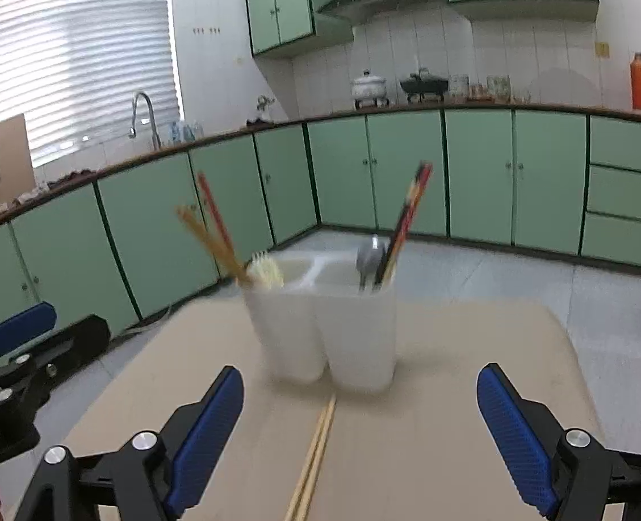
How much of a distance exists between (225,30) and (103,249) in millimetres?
1821

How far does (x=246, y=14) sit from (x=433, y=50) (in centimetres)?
146.3

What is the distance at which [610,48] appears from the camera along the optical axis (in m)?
1.177

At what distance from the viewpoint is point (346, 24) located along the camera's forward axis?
212.5cm

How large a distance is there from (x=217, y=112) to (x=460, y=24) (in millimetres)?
1735

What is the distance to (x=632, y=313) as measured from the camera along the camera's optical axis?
0.981 m

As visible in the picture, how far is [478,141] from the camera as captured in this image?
59.92 inches

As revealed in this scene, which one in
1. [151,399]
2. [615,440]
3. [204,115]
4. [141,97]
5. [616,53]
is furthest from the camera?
[204,115]

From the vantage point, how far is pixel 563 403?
255mm

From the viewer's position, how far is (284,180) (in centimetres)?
213.7

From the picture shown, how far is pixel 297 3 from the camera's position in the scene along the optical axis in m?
1.902

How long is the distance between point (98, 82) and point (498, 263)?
8.105 feet

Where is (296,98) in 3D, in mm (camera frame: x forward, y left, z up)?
(2781, 238, 1395)

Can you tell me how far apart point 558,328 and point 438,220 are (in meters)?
1.570

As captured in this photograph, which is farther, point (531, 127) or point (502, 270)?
point (502, 270)

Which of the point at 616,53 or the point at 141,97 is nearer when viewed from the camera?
the point at 616,53

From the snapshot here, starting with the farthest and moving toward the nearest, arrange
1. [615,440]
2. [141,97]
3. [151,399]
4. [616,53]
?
[141,97] > [616,53] > [615,440] > [151,399]

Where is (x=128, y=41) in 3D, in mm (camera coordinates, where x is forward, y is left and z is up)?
(1624, 1246, 1365)

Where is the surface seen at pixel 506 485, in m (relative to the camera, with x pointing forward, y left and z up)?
(0.203, -0.141, -0.177)

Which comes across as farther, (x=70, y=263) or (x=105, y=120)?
(x=105, y=120)

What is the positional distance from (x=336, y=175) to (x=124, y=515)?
2.233m

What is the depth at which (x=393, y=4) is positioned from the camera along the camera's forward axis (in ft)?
5.755

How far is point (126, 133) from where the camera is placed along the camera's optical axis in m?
1.783
